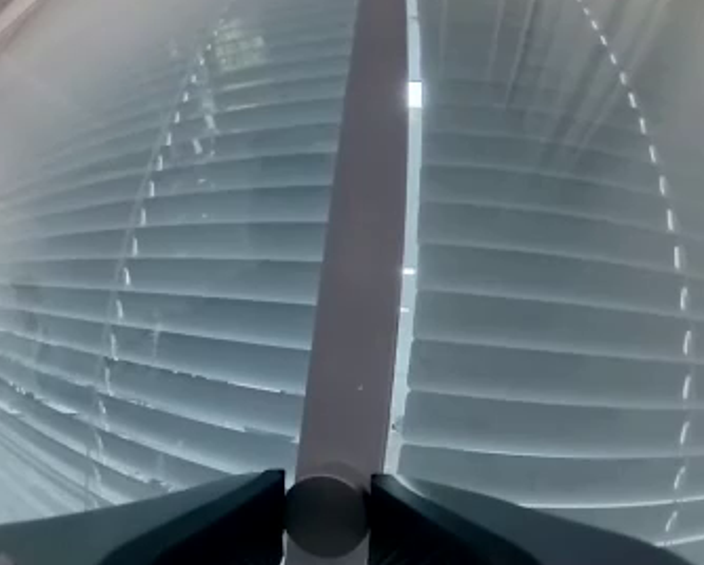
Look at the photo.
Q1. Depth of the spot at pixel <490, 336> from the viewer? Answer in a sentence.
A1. In camera coordinates, the spot at pixel <490, 336> has a depth of 0.14 meters.

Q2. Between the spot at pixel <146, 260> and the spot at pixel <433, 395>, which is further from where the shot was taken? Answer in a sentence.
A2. Between the spot at pixel <433, 395> and the spot at pixel <146, 260>, the one lying at greater depth is the spot at pixel <146, 260>.

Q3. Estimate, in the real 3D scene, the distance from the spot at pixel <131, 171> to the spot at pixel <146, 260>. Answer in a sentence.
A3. The straight-line distance between the spot at pixel <131, 171> and the spot at pixel <146, 260> is 0.09 meters.

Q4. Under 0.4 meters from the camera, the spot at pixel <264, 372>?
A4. Yes.

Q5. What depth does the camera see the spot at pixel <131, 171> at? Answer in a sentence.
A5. The depth at the spot at pixel <131, 171> is 0.23 meters.

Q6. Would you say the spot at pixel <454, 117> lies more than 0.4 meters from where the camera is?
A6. No.

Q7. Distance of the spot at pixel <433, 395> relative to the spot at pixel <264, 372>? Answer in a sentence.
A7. Going straight from the spot at pixel <264, 372> to the spot at pixel <433, 395> covers 0.09 meters.

